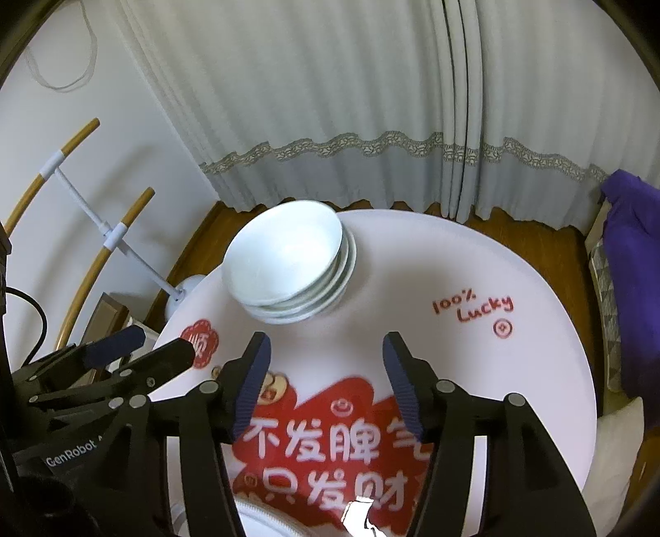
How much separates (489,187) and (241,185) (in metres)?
1.336

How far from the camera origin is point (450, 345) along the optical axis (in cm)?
21.7

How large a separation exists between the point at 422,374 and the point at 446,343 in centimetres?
16.1

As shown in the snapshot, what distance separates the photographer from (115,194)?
99.4 centimetres

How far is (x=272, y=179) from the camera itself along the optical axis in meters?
1.378

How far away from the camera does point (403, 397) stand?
0.283 feet

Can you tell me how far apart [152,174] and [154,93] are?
1.726ft

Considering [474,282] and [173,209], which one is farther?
[173,209]

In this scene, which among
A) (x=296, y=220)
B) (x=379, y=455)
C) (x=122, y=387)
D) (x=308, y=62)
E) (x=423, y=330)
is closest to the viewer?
(x=122, y=387)

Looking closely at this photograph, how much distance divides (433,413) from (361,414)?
0.161 m

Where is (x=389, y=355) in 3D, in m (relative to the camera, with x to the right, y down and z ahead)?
(0.029, 0.038, 0.108)

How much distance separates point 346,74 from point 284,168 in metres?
0.610

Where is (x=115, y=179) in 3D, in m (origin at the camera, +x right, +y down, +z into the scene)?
(-1.142, -0.502, 0.970)

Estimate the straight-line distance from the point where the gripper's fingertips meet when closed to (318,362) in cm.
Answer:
12.9

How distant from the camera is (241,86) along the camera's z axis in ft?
2.835

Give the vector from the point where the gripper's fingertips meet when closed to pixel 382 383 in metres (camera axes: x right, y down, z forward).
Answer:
(0.053, 0.068, 0.088)

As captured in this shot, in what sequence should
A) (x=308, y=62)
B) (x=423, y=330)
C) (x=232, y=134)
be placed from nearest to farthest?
(x=423, y=330) < (x=308, y=62) < (x=232, y=134)

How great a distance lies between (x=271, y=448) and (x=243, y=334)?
5.42 inches

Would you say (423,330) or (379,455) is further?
(423,330)

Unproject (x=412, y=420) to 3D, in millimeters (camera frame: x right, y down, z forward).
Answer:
(30, 51, 72)

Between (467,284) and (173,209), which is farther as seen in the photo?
(173,209)

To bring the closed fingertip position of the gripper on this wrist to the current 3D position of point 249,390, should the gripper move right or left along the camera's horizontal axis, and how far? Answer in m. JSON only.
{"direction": "left", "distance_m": 0.030}

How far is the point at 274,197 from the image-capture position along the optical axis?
148.5 cm

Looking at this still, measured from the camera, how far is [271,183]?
1412 millimetres

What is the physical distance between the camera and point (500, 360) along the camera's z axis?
19.2cm

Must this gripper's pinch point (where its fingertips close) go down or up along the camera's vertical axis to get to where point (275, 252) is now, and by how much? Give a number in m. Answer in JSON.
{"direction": "up", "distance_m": 0.057}

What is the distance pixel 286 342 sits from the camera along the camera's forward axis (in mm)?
268
